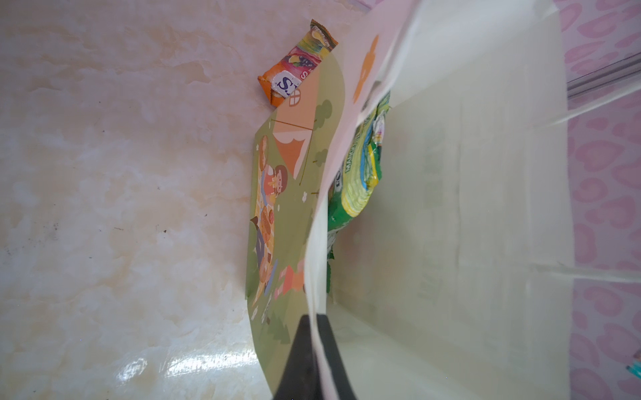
Looking through the camera, the point at (82, 39) is about 9.7 inches away.
The point at (337, 22) has a depth from the camera of 15.0 inches.
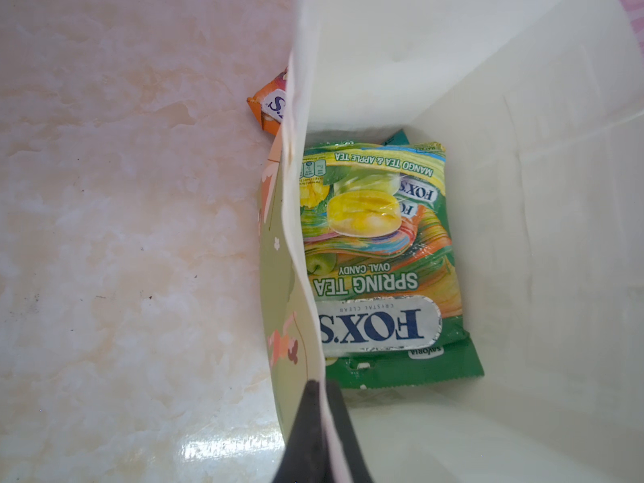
Looking through the camera, the point at (113, 241) is about 10.8 inches away.
The point at (489, 96) has a depth from the camera of 6.4 inches.
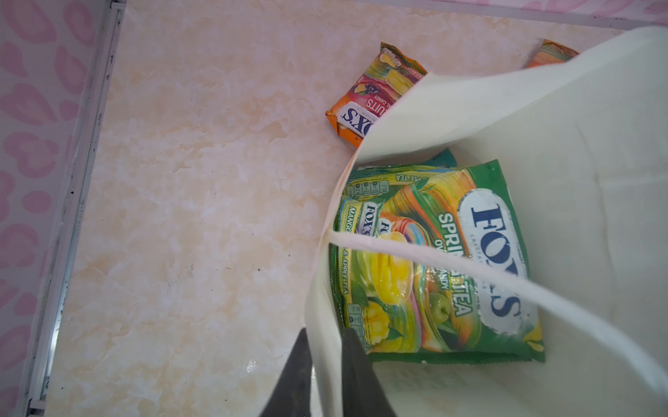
Looking through the camera, the point at (143, 182) is about 13.4 inches away.
The point at (251, 211) has a depth from the camera of 13.3 inches.
